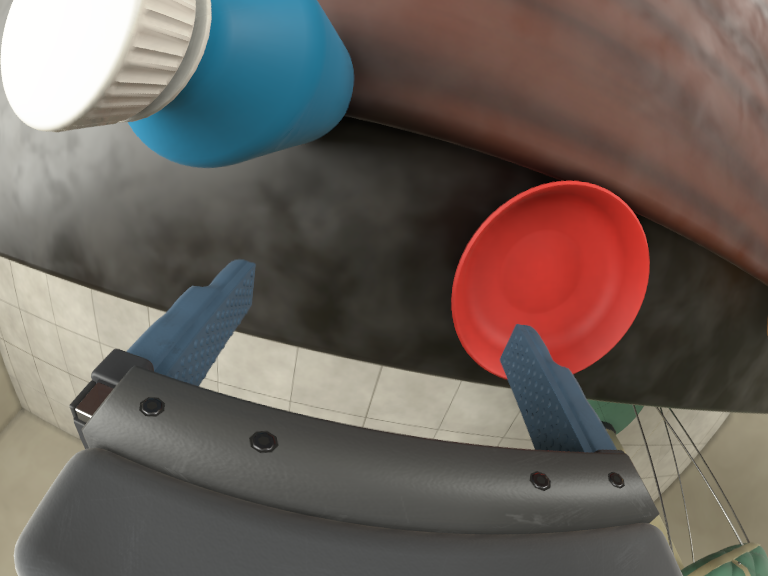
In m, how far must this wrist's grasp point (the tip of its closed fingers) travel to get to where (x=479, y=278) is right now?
0.062

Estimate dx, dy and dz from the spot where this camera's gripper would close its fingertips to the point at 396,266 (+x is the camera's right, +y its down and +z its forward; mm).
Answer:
(6, -23, 45)

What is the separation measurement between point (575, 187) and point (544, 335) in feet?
0.302

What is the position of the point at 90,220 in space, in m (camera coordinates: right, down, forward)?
(-0.188, -0.043, 0.184)

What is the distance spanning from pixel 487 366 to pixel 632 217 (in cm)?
10.6

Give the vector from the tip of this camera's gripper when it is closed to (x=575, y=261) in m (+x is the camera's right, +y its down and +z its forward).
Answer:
(0.105, -0.026, 0.034)

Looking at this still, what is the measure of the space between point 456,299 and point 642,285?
0.105m

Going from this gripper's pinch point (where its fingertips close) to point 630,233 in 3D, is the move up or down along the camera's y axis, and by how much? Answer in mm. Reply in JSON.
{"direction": "up", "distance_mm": 39}

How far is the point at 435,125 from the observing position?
0.143m

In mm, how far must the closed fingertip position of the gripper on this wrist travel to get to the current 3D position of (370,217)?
58

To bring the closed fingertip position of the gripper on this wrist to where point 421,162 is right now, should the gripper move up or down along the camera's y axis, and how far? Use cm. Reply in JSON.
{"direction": "up", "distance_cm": 7.2}

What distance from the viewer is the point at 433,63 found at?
0.428 ft

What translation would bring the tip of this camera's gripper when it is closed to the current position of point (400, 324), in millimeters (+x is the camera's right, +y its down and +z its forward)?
(9, 10, 60)

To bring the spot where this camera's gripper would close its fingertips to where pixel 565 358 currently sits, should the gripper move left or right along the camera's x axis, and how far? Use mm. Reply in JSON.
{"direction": "right", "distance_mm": 104}

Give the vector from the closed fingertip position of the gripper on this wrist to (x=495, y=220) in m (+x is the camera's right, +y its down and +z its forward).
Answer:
(0.052, -0.043, 0.017)

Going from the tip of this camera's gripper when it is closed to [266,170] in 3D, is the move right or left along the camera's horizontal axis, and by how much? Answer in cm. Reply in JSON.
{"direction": "left", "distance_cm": 6.0}

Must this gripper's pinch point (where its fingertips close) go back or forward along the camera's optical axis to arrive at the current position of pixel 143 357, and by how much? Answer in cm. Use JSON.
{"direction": "back", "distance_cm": 7.5}

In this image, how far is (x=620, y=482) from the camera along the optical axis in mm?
60

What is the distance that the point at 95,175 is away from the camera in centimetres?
17.2

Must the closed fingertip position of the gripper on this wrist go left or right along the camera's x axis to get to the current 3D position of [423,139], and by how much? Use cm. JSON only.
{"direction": "right", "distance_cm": 1.8}
